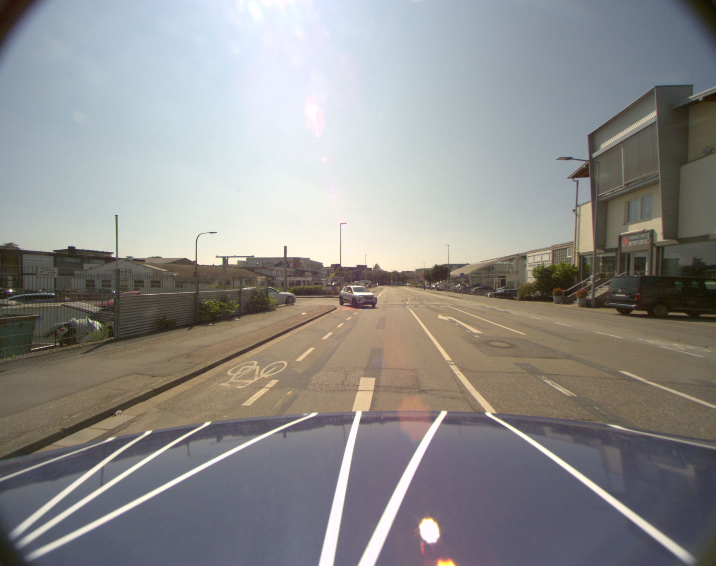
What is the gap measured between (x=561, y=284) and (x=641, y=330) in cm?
1447

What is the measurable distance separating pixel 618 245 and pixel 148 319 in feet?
89.6

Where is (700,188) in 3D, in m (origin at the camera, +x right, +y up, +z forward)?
(18.21, 5.17, 13.44)

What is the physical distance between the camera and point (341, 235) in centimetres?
3216

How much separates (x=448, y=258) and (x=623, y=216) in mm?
31356

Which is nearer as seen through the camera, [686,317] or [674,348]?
[674,348]

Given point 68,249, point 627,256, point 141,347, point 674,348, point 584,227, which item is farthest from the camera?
point 68,249

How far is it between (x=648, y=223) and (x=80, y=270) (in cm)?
6803

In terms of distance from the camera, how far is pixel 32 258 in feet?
140

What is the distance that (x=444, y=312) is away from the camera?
16356 millimetres

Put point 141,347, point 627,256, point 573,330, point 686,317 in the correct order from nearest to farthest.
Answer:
point 141,347 → point 573,330 → point 686,317 → point 627,256

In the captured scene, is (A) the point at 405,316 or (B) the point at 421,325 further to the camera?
(A) the point at 405,316

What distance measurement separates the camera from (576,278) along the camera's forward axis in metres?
21.8

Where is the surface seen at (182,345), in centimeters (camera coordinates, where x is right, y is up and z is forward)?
(-449, -151, 639)

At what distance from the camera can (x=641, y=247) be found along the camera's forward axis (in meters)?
16.5

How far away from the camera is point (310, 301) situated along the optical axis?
2542 centimetres

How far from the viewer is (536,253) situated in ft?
169

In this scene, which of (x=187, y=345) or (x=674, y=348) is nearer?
(x=187, y=345)

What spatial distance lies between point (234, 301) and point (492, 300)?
27559 millimetres

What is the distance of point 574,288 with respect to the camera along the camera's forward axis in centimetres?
2262

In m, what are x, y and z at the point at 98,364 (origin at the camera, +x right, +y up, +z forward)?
(-4.98, -1.51, 4.80)

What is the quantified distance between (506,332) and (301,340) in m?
7.46

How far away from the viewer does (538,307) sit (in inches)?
771
